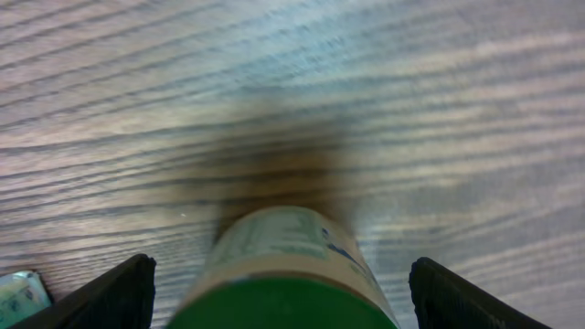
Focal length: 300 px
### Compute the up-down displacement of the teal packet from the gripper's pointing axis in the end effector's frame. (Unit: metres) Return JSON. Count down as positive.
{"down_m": 0.030}

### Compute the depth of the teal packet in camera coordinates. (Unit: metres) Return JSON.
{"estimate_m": 0.120}

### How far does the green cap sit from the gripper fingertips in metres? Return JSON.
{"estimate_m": 0.033}

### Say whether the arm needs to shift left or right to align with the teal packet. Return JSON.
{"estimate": "left"}

